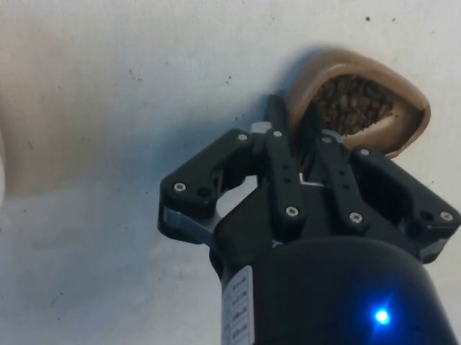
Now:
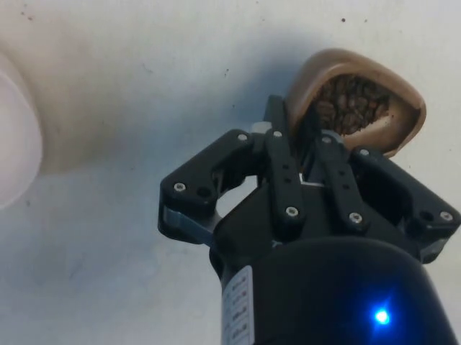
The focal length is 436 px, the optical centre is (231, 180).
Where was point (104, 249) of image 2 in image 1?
[87, 276]
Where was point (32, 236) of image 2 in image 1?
[5, 264]
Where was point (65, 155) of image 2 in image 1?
[39, 174]
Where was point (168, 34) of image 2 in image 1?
[160, 34]
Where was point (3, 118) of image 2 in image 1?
out of view
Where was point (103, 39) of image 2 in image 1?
[81, 40]
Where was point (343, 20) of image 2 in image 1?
[367, 19]
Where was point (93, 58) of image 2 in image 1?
[69, 63]
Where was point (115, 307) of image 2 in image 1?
[102, 336]
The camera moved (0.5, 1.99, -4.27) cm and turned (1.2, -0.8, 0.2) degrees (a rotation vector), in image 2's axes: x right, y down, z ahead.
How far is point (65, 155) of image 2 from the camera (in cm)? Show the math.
Match in image 1: (39, 174)
Lens distortion: small
Corrected for the turn = (39, 174) rotated by (-1.2, 0.8, -0.2) degrees = (46, 184)
Disparity in y = 184 - 155 = 29 px
Pixels from centre = 184 - 180 = 4 px
Depth = (focal length * move down - pixels from centre * move ahead) / disparity = (436 * 1.99 - 4 * (-4.27)) / 29 = (867.64 - (-17.08)) / 29 = 884.72 / 29 = 30.5 cm
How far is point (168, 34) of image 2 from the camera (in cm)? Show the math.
Match in image 1: (160, 34)
Lens distortion: small
Corrected for the turn = (160, 34) rotated by (-1.2, 0.8, -0.2) degrees = (166, 45)
Disparity in y = 45 - 34 = 11 px
Pixels from centre = 45 - 180 = -135 px
Depth = (focal length * move down - pixels from centre * move ahead) / disparity = (436 * 1.99 - (-135) * (-4.27)) / 11 = (867.64 - 576.45) / 11 = 291.19 / 11 = 26.5 cm
